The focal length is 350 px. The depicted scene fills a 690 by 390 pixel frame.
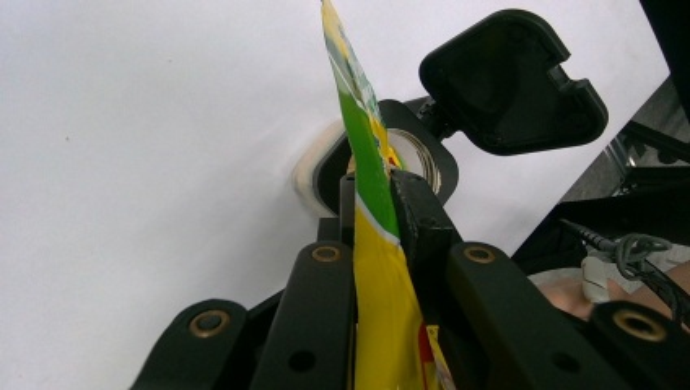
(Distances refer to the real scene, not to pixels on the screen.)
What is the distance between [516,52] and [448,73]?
3.8 cm

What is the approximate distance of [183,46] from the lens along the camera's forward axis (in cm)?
23.5

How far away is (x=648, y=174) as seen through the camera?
1232mm

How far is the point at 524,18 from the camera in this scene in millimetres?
132

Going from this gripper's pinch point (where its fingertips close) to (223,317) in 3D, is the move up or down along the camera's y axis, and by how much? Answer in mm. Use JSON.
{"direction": "down", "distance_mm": 20}

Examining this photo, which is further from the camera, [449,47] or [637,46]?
[637,46]

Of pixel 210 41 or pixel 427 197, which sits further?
pixel 210 41

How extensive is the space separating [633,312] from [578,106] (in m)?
0.11

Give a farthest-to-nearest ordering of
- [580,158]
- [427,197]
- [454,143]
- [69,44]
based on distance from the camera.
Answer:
1. [580,158]
2. [454,143]
3. [69,44]
4. [427,197]

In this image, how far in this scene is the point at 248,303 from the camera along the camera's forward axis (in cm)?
26.2

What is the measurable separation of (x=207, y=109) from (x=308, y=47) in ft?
0.28

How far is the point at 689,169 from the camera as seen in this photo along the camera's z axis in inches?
45.71

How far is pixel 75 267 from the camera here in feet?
0.74

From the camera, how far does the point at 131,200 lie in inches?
9.14

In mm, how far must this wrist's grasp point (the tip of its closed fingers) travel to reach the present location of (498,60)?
94

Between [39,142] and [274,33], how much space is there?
0.539 feet

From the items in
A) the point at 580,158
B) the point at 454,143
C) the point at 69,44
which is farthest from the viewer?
the point at 580,158

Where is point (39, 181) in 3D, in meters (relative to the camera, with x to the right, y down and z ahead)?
(-0.187, -0.009, 0.215)

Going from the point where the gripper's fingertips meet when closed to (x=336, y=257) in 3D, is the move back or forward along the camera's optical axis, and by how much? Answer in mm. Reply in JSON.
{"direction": "back", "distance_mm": 35}

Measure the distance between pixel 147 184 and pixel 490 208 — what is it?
0.28 m

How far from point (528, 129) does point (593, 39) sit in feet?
0.87

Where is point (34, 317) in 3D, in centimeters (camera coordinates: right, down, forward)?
(-19.4, 7.7, 21.9)

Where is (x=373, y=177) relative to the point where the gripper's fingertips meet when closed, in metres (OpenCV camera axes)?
(-0.003, -0.006, -0.022)

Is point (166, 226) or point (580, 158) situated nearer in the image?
point (166, 226)

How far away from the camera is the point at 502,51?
0.15 meters

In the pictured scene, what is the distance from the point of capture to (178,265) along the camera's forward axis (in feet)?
0.80

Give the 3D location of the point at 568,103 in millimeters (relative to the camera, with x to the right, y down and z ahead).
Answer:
(94, -39, 147)
